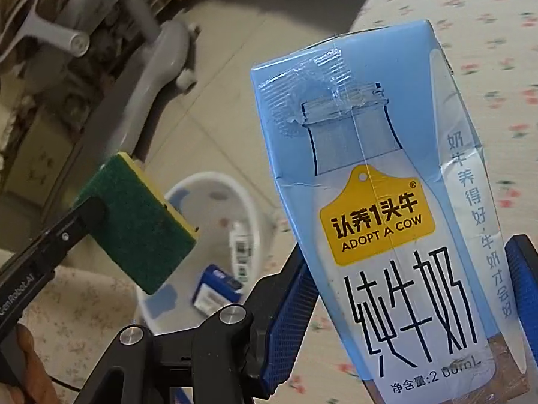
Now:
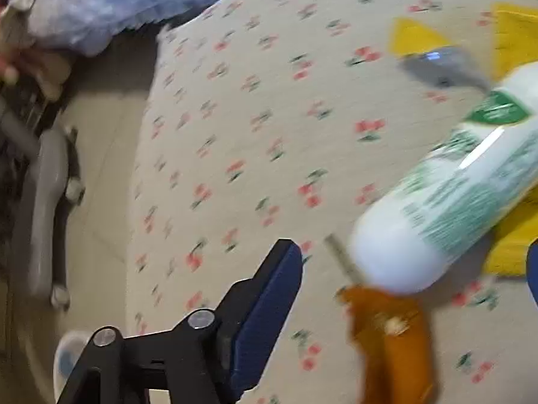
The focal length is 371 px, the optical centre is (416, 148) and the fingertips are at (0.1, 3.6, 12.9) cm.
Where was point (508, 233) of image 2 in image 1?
out of view
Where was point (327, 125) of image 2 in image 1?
out of view
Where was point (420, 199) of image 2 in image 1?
out of view
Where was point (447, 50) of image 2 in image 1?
out of view
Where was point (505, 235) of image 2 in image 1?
out of view
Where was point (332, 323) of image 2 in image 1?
[531, 178]
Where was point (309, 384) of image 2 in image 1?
[504, 218]
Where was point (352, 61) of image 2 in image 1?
out of view
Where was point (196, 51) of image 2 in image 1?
out of view
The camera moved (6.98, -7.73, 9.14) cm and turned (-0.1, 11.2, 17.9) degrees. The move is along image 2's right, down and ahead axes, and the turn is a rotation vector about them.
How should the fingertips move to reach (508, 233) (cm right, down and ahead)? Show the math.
In image 1: out of view, so can't triangulate
Depth ≈ 13.5 cm
Right of the camera ≈ 3.5 cm
Down from the camera ≈ 3.2 cm
Offset = (right, down, depth) - fingertips = (3.5, 3.2, 13.5) - (0.1, 3.6, 12.9) = (3.4, -0.4, 0.6) cm
Between the fingers? maybe
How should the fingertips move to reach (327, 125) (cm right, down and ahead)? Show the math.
In image 1: out of view, so can't triangulate
Depth ≈ 19.0 cm
Right of the camera = (x - centre x) × depth / focal length = (327 - 416) × 19.0 / 371 = -4.6 cm
Down from the camera = (y - centre y) × depth / focal length = (125 - 148) × 19.0 / 371 = -1.2 cm
Offset = (right, down, depth) - fingertips = (-4.6, -1.2, 19.0) - (0.1, 3.6, 12.9) = (-4.7, -4.8, 6.1) cm
Between the fingers? no
